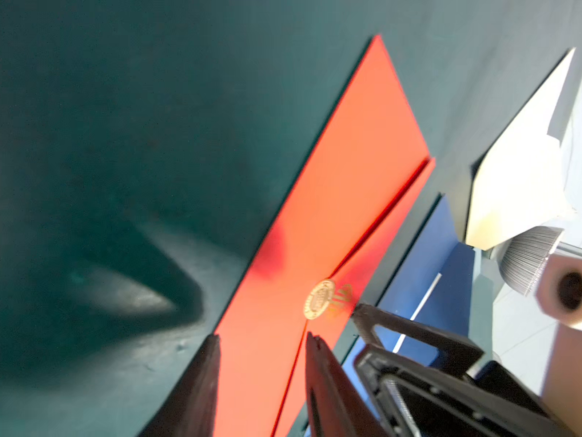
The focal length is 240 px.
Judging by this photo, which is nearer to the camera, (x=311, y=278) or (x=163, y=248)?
(x=163, y=248)

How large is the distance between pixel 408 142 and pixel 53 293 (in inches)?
6.82

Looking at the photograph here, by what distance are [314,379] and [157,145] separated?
91 millimetres

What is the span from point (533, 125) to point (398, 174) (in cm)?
29.5

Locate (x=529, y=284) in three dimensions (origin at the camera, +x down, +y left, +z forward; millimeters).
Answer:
(89, -346, 401)

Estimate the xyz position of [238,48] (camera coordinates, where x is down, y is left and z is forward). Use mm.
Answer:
(-48, 16, 71)

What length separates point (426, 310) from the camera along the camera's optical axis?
285 mm

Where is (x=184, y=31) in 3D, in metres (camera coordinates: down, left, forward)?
(-0.046, 0.028, 0.060)

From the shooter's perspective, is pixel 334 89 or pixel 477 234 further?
pixel 477 234

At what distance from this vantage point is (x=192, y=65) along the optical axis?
0.212ft

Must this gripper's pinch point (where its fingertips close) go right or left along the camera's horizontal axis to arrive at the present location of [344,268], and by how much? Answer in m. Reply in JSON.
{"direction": "right", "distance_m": 0.041}

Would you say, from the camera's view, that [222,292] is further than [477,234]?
No

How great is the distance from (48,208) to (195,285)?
50 mm

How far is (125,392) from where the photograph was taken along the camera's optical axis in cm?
8.6

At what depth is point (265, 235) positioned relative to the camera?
10.4cm

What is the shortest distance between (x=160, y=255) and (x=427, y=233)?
21.4 centimetres

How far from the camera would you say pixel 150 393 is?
0.093 meters

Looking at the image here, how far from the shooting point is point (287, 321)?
0.134m

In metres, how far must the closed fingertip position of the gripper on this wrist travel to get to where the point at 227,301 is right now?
0.023

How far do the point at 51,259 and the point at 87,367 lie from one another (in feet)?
0.127

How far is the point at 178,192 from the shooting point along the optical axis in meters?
0.074

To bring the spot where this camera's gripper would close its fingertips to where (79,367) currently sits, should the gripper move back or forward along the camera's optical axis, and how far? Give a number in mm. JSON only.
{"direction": "back", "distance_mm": 24}

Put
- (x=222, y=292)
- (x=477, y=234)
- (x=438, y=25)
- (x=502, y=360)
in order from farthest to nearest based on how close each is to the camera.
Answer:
(x=502, y=360)
(x=477, y=234)
(x=438, y=25)
(x=222, y=292)

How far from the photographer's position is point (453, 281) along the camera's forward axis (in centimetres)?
28.3

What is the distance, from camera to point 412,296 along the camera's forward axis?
0.840 ft

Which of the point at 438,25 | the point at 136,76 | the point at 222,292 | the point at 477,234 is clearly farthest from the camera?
the point at 477,234

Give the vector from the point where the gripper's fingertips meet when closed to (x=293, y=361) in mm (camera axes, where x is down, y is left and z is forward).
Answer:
(35, -11, 57)
